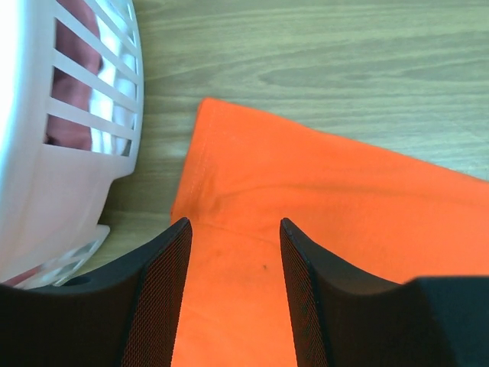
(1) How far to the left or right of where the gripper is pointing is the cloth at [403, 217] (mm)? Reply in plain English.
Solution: The side-to-side move that centers the gripper on the cloth at [403, 217] is 130 mm to the right.
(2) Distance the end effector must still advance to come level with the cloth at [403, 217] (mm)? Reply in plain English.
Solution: The axial distance from the jaws to the cloth at [403, 217] is 50 mm.
